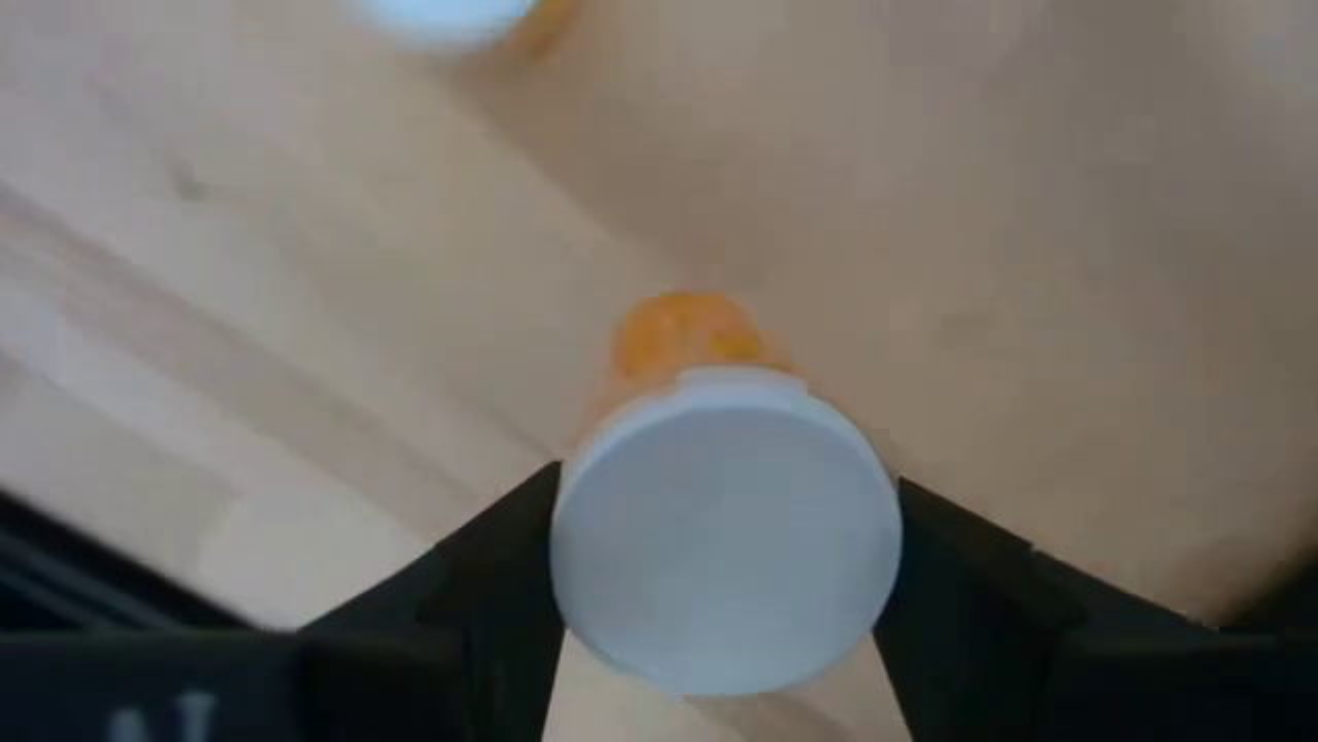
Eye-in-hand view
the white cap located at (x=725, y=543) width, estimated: 43 millimetres
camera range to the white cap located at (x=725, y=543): 84 millimetres
